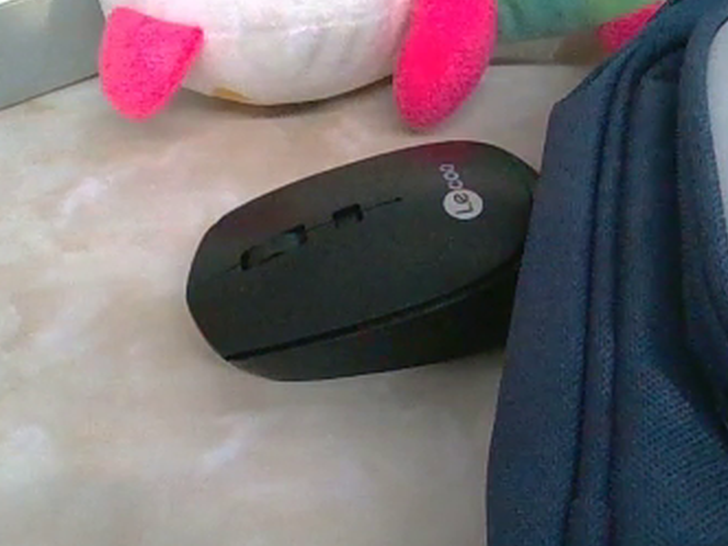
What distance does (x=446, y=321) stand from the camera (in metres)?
0.19

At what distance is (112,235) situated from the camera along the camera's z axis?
0.807 feet

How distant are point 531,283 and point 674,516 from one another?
53 millimetres

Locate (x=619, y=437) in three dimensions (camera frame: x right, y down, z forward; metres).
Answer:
(0.039, 0.025, 0.129)

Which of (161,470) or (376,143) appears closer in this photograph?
(161,470)

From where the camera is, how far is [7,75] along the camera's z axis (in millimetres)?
287

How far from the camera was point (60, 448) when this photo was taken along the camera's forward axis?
0.20m

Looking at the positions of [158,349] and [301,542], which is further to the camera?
[158,349]

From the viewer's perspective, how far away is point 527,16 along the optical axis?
0.861 feet

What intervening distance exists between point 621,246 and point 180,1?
5.83 inches

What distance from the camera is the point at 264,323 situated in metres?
0.20

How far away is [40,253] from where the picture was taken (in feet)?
0.80

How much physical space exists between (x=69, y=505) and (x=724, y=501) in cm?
13.4

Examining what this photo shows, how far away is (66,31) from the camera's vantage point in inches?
11.30

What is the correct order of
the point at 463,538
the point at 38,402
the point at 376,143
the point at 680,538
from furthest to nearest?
the point at 376,143 → the point at 38,402 → the point at 463,538 → the point at 680,538

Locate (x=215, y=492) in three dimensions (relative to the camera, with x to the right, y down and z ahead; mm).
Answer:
(-32, 47, 185)

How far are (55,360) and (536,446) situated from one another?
133mm
